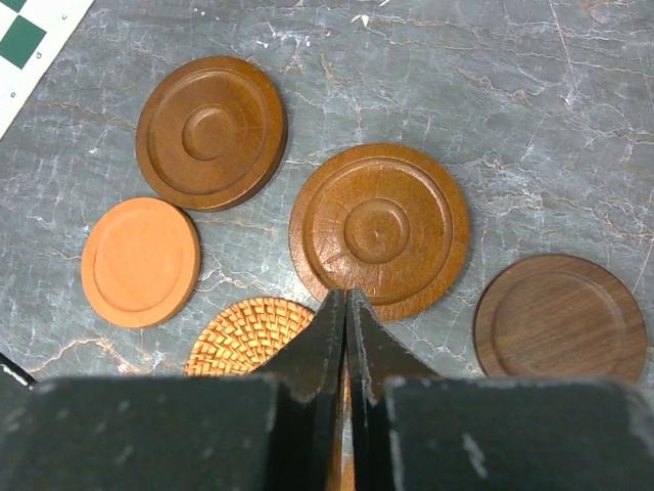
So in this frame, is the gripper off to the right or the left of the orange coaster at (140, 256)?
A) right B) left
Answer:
A)
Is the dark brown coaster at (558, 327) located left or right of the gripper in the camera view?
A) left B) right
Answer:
B)
